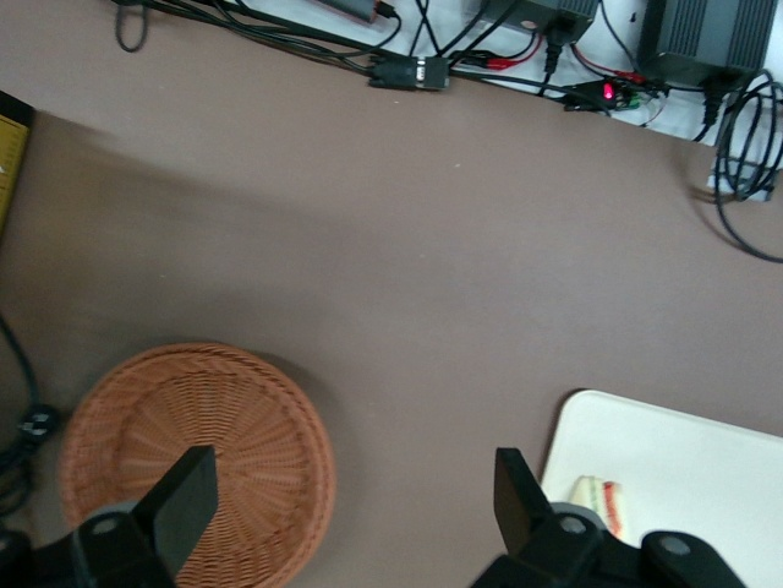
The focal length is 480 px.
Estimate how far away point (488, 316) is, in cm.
56.2
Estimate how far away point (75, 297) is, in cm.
54.9
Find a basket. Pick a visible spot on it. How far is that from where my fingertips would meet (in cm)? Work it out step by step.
Where the fingertips would meet: pixel (359, 452), depth ≈ 16.3 cm
Basket: pixel (178, 397), depth ≈ 54.0 cm
Ahead = object depth - fingertip depth = 54.0 - 16.3 = 37.7 cm
Right of the fingertips ≈ -23.6 cm
Down from the fingertips ≈ 5.8 cm
Total distance = sqrt(ahead^2 + right^2 + down^2) = sqrt(37.7^2 + (-23.6)^2 + 5.8^2) = 44.9 cm
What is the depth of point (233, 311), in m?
0.554
